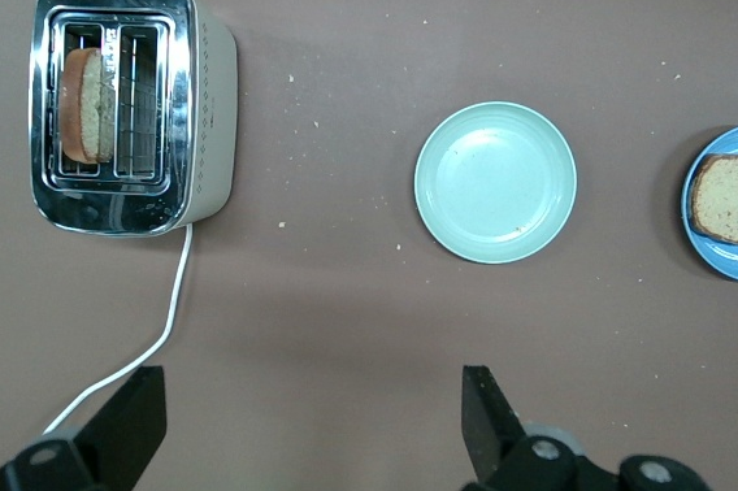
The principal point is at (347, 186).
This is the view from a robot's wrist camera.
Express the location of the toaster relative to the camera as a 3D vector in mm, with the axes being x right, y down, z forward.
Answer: (-162, -117, 455)
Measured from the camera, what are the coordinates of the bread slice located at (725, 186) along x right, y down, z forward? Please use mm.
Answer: (458, 0, 604)
